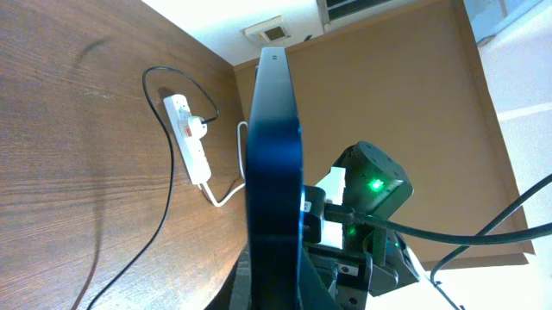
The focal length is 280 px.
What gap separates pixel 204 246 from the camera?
63.3cm

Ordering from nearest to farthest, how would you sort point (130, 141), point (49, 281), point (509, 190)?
point (49, 281) → point (130, 141) → point (509, 190)

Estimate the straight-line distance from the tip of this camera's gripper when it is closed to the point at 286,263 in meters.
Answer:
0.034

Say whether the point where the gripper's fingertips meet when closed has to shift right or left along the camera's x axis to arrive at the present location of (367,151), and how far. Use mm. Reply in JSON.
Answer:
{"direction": "right", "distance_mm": 91}

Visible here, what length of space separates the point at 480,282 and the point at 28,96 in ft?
5.936

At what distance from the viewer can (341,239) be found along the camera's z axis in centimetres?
23.7

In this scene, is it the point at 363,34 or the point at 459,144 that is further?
the point at 363,34

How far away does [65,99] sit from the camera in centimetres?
39.0

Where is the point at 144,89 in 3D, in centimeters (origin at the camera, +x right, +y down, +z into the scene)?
(-26.3, -13.3, 55.6)

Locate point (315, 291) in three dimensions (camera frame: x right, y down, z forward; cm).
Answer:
(0.9, 3.0, 6.2)

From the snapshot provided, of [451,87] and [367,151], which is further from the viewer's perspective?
[451,87]

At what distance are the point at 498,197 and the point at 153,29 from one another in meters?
1.025

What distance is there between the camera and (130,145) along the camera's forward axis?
488 millimetres

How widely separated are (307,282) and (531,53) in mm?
2064

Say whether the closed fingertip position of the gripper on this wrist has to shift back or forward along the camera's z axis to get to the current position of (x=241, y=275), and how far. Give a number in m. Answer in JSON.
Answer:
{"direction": "back", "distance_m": 0.027}

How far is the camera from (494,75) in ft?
5.123

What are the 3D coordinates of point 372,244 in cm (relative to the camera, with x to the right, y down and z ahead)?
(10.0, 9.4, 29.3)

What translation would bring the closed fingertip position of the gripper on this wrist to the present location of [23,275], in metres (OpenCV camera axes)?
(-0.272, 0.096, 0.204)

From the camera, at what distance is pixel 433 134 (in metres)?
0.858

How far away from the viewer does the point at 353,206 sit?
0.273 metres

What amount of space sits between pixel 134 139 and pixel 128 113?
0.162ft

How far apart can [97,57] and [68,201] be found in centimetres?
24.6

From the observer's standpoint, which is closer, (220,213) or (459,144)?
(220,213)

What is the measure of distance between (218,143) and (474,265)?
845 mm

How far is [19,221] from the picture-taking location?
30.7 centimetres

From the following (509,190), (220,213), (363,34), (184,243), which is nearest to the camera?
(184,243)

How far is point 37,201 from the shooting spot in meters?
0.328
